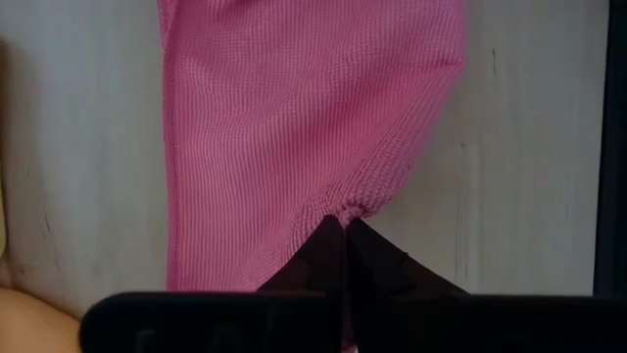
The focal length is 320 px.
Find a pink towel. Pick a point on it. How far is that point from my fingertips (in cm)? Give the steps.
Where the fingertips would meet: at (345, 234), depth ~ 11.0 cm
Pink towel: at (308, 81), depth ~ 14.6 cm
Forward = object depth - fingertip depth = 14.6 - 11.0 = 3.6 cm
Right of the fingertips ~ -1.4 cm
Down from the fingertips ~ -6.4 cm
Straight-line distance = sqrt(forward**2 + right**2 + down**2) = sqrt(3.6**2 + (-1.4)**2 + (-6.4)**2) = 7.5 cm
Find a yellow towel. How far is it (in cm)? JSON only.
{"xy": [37, 328], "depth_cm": 17.6}
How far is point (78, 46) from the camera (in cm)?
16.7
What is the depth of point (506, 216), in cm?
15.7
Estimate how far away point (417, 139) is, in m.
0.13
